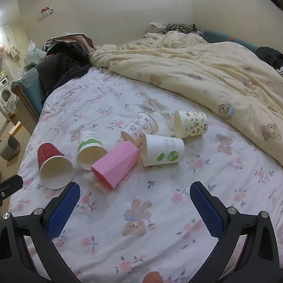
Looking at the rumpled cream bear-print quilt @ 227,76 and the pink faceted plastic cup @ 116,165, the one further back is the rumpled cream bear-print quilt.
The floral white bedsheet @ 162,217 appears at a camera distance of 8 inches.
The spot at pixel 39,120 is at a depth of 17 inches.
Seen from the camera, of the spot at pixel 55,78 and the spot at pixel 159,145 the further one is the spot at pixel 55,78.
